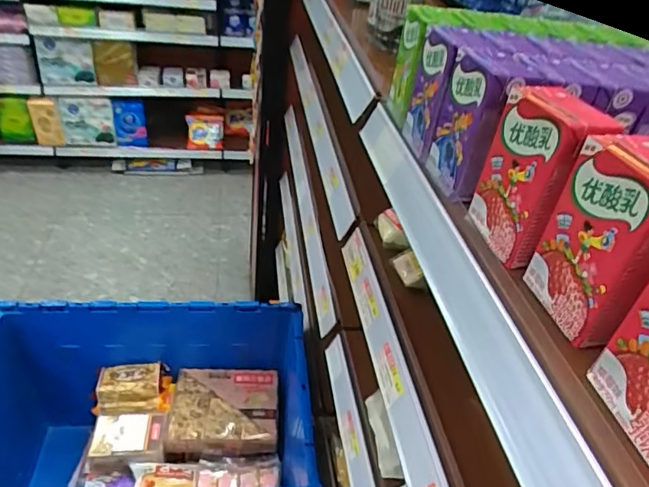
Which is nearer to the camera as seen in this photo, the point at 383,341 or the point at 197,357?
the point at 383,341

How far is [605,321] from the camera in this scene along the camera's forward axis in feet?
0.926

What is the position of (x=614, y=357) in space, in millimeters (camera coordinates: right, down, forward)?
(152, 60, 268)

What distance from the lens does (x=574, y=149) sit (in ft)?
0.976

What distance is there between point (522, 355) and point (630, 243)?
7.86 inches

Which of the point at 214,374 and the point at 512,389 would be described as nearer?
the point at 512,389

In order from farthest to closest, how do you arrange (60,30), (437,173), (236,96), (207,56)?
1. (236,96)
2. (207,56)
3. (60,30)
4. (437,173)

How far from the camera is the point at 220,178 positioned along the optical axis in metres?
2.790

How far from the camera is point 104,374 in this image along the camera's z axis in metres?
1.027

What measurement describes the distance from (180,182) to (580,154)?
259.5cm

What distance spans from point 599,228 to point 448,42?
0.211 meters

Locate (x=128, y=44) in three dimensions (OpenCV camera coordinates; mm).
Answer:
(-876, -890, 2284)

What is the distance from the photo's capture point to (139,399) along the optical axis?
102.5 centimetres

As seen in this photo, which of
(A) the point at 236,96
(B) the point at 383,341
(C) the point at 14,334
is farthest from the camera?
(A) the point at 236,96

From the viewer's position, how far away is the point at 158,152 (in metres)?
2.770

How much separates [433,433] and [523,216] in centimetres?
26.0

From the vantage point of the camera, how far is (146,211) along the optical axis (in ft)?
8.379

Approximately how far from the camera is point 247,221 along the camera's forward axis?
2.590 metres

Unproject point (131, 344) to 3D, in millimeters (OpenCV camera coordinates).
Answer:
(-397, 207, 1050)

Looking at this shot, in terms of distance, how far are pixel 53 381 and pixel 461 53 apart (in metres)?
0.994

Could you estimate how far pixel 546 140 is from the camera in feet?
1.042

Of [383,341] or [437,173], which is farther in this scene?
[383,341]

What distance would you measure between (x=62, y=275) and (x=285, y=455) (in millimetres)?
1552
